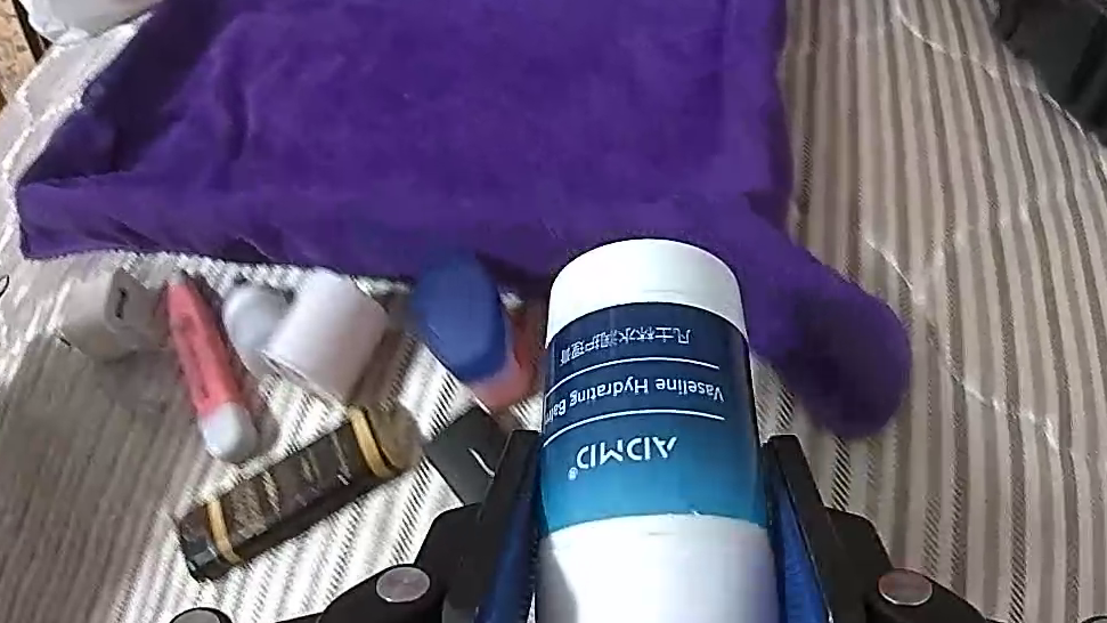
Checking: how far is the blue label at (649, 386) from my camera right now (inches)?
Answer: Around 3.7 in.
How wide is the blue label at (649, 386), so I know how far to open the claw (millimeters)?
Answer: It measures about 30 mm.
